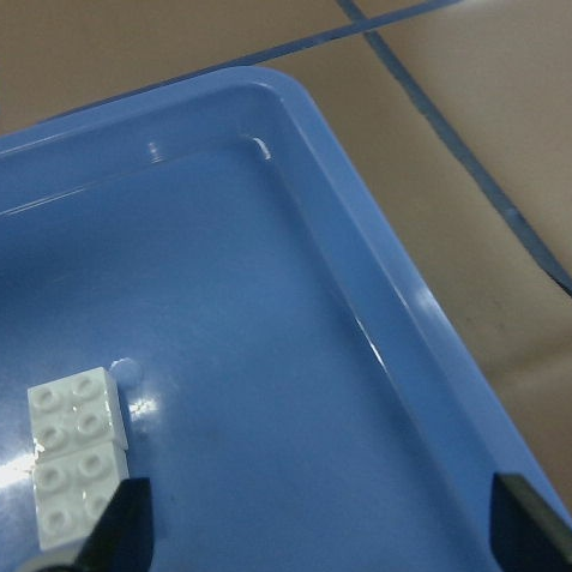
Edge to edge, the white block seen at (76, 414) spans 3.4 cm.
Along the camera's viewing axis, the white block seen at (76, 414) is 22.5 cm out.
